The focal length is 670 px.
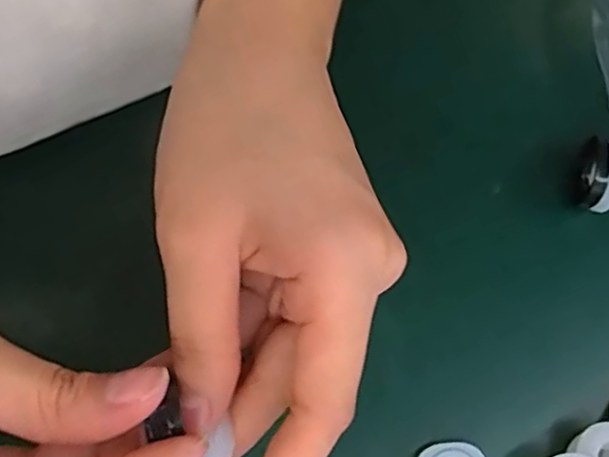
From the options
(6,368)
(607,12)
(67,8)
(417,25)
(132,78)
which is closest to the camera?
(6,368)

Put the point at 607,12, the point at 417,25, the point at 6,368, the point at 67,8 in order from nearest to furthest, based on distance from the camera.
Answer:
the point at 6,368 < the point at 67,8 < the point at 607,12 < the point at 417,25

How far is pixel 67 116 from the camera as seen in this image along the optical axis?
10.06 inches

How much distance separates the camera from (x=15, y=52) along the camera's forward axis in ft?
0.656

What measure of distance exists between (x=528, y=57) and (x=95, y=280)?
0.682ft

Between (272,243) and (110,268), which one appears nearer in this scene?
(272,243)

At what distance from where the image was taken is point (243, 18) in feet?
0.643

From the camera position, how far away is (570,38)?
287mm

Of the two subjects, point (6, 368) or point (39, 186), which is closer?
point (6, 368)

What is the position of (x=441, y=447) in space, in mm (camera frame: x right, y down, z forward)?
(49, 78, 235)

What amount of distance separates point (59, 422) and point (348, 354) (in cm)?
6.9

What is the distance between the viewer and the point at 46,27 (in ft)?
0.642

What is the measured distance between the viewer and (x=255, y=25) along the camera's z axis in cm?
19.5

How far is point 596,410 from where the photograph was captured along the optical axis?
9.86 inches

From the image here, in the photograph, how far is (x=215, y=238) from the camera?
0.172 meters

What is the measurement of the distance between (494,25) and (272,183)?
19.6 cm

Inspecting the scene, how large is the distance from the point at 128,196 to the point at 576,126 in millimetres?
185

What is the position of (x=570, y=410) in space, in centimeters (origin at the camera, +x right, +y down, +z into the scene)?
(10.2, 7.0, 25.2)

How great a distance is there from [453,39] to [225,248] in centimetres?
19.7

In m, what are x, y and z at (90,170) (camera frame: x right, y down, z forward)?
(-0.085, -0.023, 0.273)

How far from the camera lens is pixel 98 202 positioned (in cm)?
27.5

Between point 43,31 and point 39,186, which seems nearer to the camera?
point 43,31

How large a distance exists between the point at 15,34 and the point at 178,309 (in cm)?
9.0
